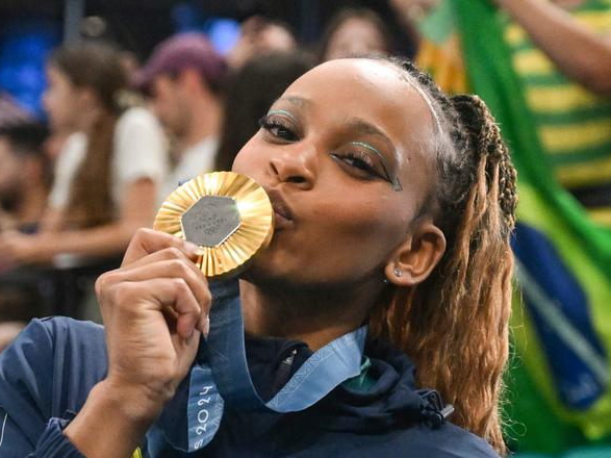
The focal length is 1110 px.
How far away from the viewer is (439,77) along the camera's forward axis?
2970 mm

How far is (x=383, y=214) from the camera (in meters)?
1.47

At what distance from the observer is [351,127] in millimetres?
1451

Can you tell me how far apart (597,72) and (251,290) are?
58.6 inches

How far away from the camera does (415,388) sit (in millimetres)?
1488

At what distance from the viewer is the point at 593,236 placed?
2.71 m

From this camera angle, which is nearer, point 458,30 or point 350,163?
point 350,163

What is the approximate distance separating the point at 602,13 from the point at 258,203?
174cm

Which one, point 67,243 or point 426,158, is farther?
point 67,243

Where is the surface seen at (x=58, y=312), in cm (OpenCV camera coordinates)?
(-72, 25, 327)

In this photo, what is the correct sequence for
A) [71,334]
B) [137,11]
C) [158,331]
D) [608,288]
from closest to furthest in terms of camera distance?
[158,331] < [71,334] < [608,288] < [137,11]

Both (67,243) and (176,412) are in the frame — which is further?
(67,243)

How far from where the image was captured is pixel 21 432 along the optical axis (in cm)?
135

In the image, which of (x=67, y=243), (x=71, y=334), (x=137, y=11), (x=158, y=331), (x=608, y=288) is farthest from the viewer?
(x=137, y=11)

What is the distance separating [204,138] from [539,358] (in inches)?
54.3

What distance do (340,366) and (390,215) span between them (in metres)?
0.21

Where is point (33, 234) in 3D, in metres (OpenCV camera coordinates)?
(-0.89, 0.02, 3.65)

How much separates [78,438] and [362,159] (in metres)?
0.51

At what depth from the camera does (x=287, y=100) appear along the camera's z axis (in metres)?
1.50

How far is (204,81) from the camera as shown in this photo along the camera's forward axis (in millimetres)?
3686

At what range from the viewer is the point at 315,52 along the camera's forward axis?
360 cm

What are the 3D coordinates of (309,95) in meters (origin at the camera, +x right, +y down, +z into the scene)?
(0.01, -0.18, 1.48)

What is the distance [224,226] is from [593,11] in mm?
1789
